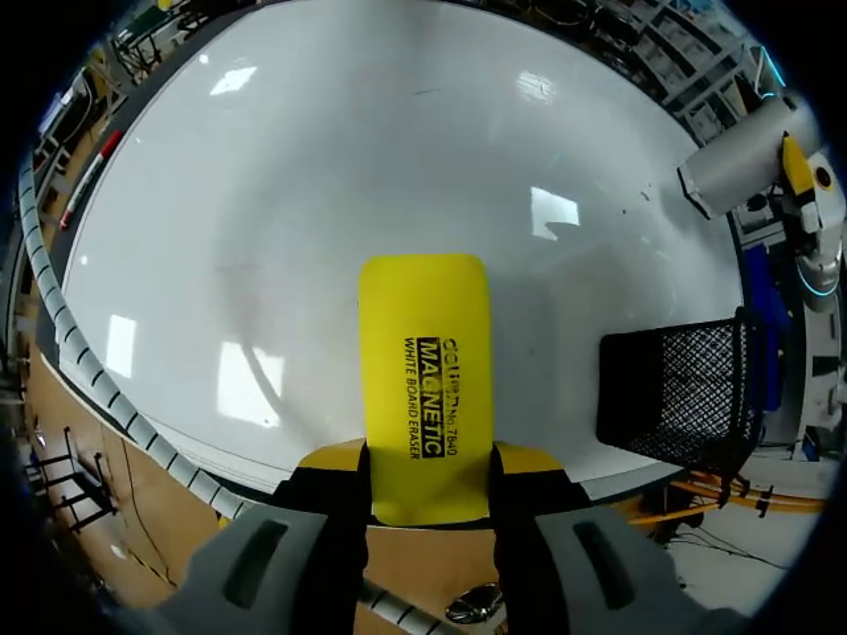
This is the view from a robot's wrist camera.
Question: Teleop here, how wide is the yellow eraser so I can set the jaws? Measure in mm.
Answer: 42 mm

